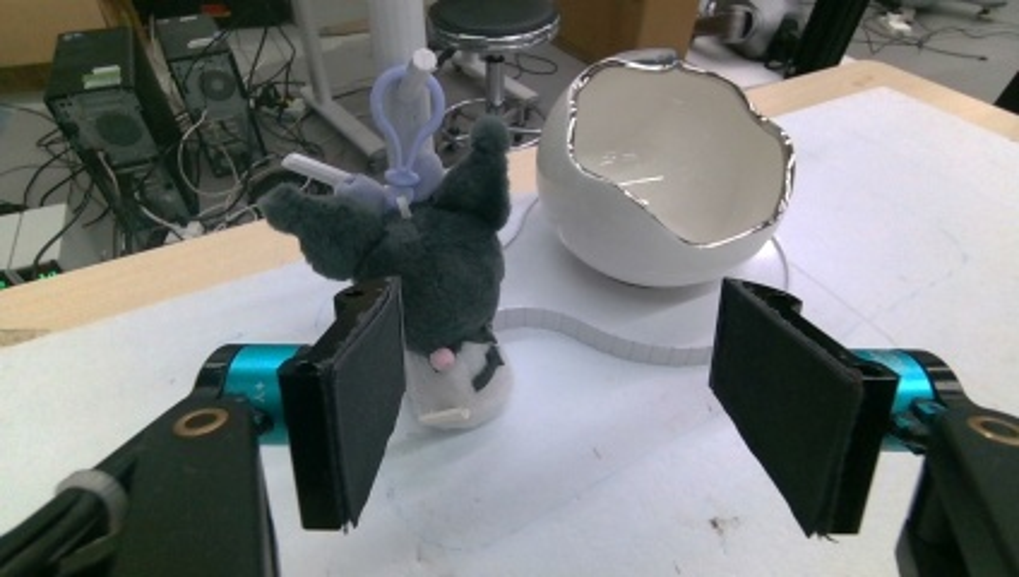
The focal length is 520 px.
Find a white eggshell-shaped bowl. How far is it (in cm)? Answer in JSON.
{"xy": [666, 162], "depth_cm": 32.2}
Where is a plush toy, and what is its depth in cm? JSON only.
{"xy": [433, 246], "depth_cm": 19.5}
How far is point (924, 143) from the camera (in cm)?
45.9
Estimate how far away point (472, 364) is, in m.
0.220
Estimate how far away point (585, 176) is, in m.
0.245
